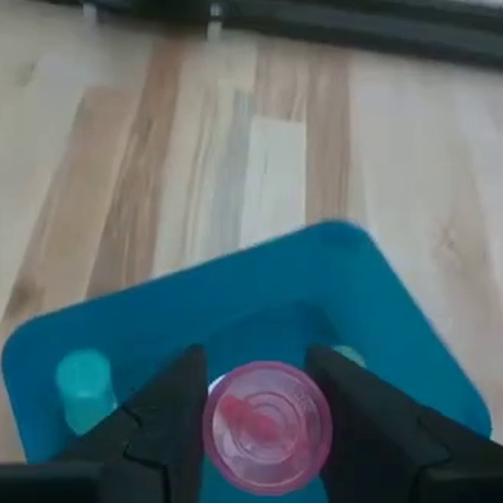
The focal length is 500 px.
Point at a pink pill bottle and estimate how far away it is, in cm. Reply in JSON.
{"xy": [265, 425], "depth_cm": 8.2}
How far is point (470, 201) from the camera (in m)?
0.36
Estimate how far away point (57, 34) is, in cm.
41.1
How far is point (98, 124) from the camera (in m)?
0.36
